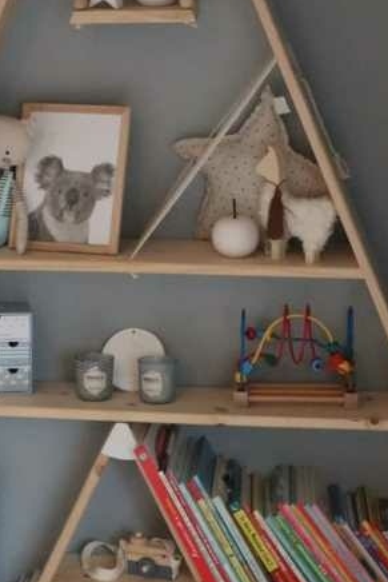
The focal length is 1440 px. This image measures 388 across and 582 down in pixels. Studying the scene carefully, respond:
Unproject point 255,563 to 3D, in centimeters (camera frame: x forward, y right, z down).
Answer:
(256, 11, 48)

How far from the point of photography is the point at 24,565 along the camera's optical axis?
9.26 feet

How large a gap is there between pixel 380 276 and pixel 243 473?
449mm

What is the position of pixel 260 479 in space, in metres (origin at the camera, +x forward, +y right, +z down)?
(2.69, 0.12, 0.35)

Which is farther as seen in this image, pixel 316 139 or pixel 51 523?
pixel 51 523

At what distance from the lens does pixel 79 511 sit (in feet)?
8.52

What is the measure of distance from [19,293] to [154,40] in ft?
1.77

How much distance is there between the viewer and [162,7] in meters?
2.46

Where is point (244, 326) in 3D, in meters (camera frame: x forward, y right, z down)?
(2.64, 0.09, 0.06)

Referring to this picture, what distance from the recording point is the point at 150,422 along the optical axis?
8.51ft

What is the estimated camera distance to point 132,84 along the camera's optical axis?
2614mm

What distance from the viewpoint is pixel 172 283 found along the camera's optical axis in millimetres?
2686

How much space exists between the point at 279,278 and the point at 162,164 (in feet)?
0.98

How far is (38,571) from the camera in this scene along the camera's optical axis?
2.81 m

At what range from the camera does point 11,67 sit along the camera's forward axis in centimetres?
262

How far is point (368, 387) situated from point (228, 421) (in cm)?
31

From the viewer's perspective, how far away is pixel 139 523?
9.16 feet

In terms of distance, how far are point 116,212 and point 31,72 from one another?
1.05 ft

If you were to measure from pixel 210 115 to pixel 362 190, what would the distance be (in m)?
0.31
